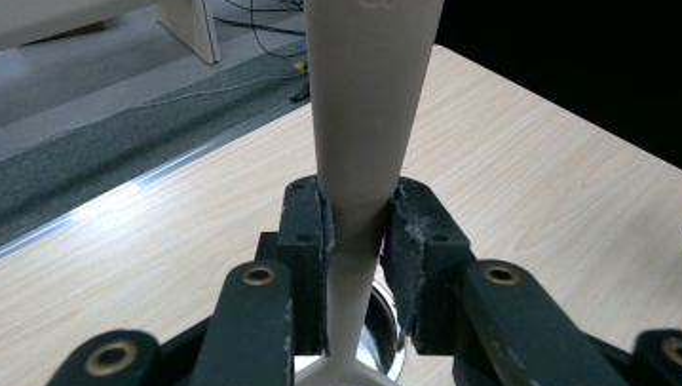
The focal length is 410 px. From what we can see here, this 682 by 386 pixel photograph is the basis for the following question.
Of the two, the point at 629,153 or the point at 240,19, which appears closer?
the point at 629,153

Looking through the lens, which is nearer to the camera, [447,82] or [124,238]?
[124,238]

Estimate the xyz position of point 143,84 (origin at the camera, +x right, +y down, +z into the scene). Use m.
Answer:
(-0.755, -0.414, 1.525)

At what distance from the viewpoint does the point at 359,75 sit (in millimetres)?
70

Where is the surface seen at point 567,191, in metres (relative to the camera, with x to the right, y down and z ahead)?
(0.280, -0.003, 0.525)

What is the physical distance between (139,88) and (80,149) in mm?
344

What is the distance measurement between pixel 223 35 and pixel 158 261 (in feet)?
5.274

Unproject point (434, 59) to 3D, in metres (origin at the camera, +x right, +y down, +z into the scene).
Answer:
(0.156, -0.225, 0.697)

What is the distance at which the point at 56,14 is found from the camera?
45.99 inches

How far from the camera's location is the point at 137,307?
0.388 metres

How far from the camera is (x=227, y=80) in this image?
1582mm

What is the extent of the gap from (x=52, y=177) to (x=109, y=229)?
1.003 meters

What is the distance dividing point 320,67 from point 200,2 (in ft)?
5.408

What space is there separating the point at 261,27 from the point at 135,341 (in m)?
1.989

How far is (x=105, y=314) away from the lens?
381mm

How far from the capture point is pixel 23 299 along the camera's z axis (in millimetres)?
384

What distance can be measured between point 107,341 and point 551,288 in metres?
0.457

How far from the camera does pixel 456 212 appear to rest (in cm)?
48.9

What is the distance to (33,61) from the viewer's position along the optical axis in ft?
5.169

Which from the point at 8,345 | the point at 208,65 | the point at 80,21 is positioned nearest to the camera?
the point at 8,345

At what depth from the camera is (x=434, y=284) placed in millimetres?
79

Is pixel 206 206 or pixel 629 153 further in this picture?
pixel 629 153

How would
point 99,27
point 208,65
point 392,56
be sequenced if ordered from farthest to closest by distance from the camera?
point 99,27 > point 208,65 > point 392,56
